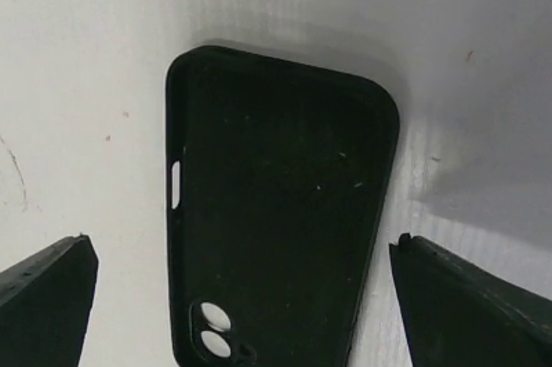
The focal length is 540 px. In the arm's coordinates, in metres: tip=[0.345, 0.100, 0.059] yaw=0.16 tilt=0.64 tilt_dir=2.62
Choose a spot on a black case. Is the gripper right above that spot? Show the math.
Black case: pixel (282, 146)
Where the gripper would land: (297, 193)
Gap right in the picture ≈ -0.006 m
Gap up in the picture ≈ 0.016 m
Picture right, in the arm's axes = (cos(yaw), sin(yaw)) = (cos(0.16), sin(0.16)) = (0.987, 0.159)
Picture up, in the arm's axes = (-sin(yaw), cos(yaw)) = (-0.159, 0.987)
Move = gap right × picture right + gap up × picture up = -0.006 × (0.987, 0.159) + 0.016 × (-0.159, 0.987) = (-0.008, 0.015) m
Target = tip + move = (0.345, 0.100) + (-0.008, 0.015) = (0.337, 0.115) m
Distance to move = √((-0.008)² + 0.015²) = 0.017 m
Lined up (within 0.02 m)? 0.017 < 0.02, so yes
